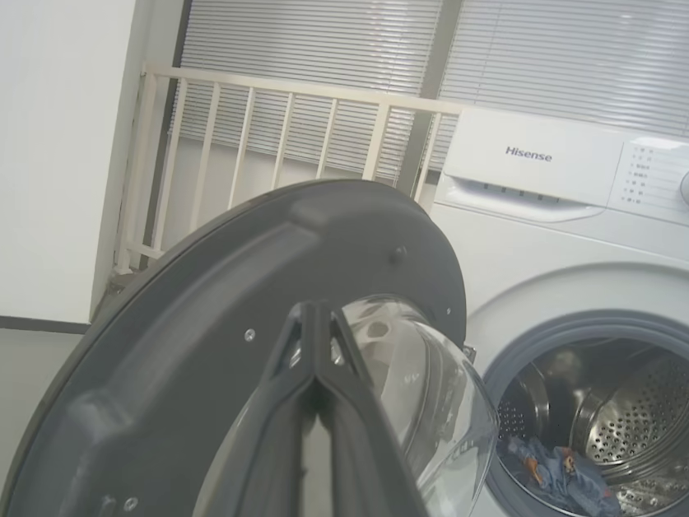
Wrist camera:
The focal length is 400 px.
[request] What is the distance between the camera and the surface at x=213, y=353, in cm? No need to be exact. Number only.
[reply] 21
[request] What is the distance between the camera and the surface at x=300, y=137, in cm? No need to be exact. Number only.
[reply] 178
[request] What is the distance between the camera and the surface at x=620, y=327, in cm? No need to be exact. Number only.
[reply] 49
[request] What is the distance between the camera and the surface at x=275, y=173, in cm? No need to be exact. Number only.
[reply] 179
[request] What is the distance between the camera and the surface at x=456, y=62, in cm? No need to be exact. Number only.
[reply] 165
[request] What is the distance between the camera and the surface at x=24, y=80, in cm? No need to be exact. Number only.
[reply] 120
